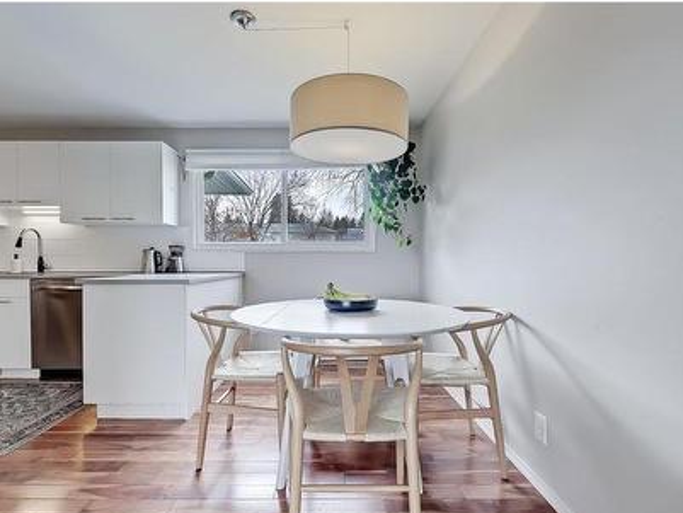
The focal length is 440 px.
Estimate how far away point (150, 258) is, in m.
4.168
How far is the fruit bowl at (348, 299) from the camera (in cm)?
215.0
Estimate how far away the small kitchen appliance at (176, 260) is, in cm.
425.0
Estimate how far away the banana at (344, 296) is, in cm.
226.4
